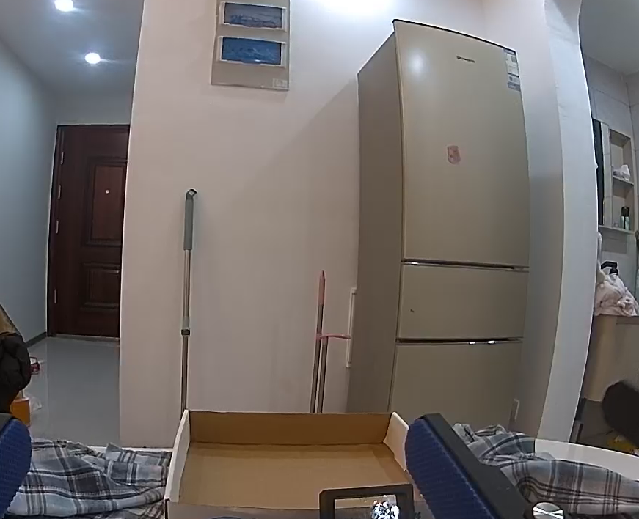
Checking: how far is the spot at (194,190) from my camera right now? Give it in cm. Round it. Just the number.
170
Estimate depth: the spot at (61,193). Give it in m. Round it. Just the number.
3.90
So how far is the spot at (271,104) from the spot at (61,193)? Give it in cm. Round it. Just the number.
314
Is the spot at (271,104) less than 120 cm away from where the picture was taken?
No.
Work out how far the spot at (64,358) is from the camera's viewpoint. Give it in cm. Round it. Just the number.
314
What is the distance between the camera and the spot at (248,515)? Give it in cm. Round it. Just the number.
28
